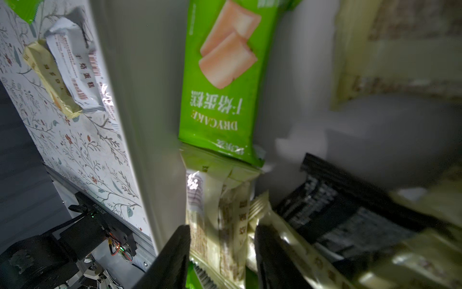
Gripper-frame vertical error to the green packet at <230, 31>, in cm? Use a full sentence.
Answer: The up/down move of the end effector in its own frame that lines it up with the green packet at <230, 31> is 9.6 centimeters up.
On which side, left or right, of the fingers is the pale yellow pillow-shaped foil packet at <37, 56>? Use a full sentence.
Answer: To reach the pale yellow pillow-shaped foil packet at <37, 56>, the hand has to go left.
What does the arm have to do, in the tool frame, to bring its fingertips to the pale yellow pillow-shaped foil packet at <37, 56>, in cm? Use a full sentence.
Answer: Measured from the fingertips in the end effector's frame, the pale yellow pillow-shaped foil packet at <37, 56> lies 20.4 centimeters to the left, 8.6 centimeters up and 13.1 centimeters forward.
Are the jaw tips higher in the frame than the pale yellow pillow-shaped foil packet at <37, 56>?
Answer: No.
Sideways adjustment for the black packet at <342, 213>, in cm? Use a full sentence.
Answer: Centering the tool tip on the black packet at <342, 213> calls for a sideways translation of 5.2 centimeters to the right.
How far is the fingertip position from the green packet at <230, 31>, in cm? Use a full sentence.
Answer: From the fingertips, the distance to the green packet at <230, 31> comes to 9.8 centimeters.
